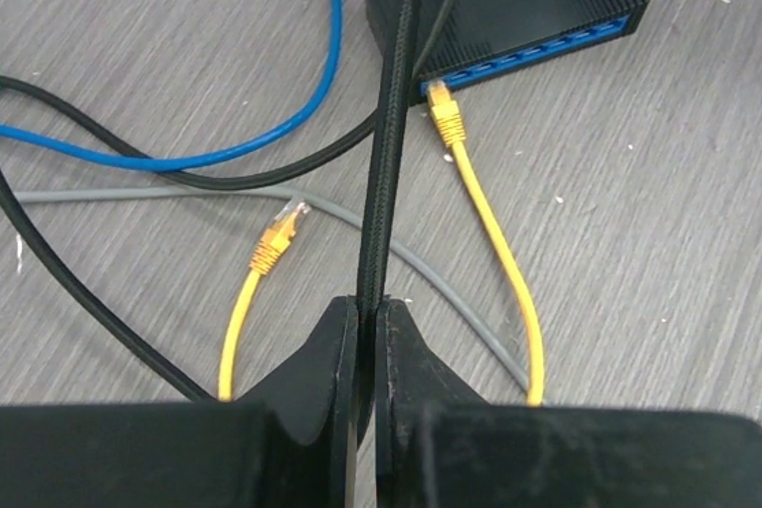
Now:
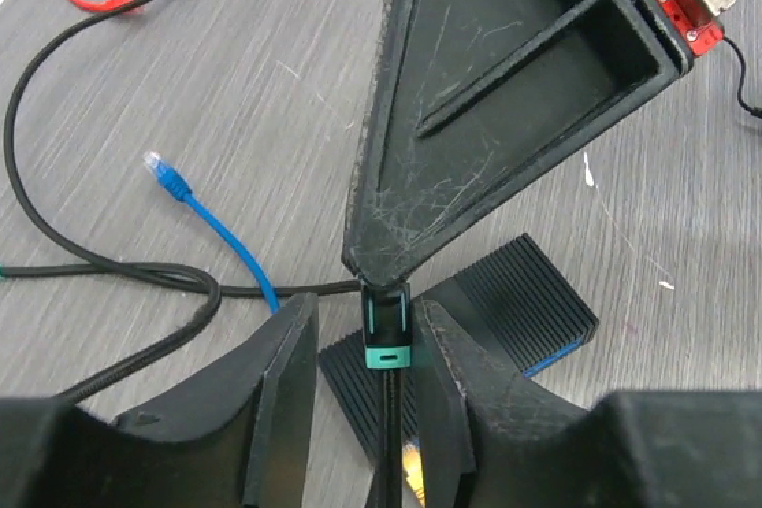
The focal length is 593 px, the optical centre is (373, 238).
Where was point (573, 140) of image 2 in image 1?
moved
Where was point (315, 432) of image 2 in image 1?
[352, 67]
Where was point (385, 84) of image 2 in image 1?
moved
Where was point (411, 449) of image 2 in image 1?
[441, 86]
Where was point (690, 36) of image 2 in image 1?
moved
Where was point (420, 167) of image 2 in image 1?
out of view
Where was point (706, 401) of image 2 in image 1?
on the gripper
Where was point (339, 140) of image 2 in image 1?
out of view
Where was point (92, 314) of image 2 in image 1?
out of view
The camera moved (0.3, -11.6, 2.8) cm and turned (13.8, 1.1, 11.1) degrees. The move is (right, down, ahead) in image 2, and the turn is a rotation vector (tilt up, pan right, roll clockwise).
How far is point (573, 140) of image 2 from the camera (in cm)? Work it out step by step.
In image 1: it moved, so can't triangulate
Depth by eye ≈ 12.7 cm
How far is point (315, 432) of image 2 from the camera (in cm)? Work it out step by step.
In image 1: (352, 67)
Lens distortion: small
With the camera's turn undone = (352, 67) rotated by (-13.8, -1.1, -11.1) degrees = (324, 221)
Parallax in y = 221 - 432 = -211 px
Pixels from centre = 221 - 238 = -17 px
Depth = (focal length * move down - pixels from centre * move ahead) / parallax = (593 * (-11.6) - (-17) * 2.8) / (-211) = (-6878.8 - (-47.6)) / (-211) = -6831.2 / (-211) = 32.4 cm
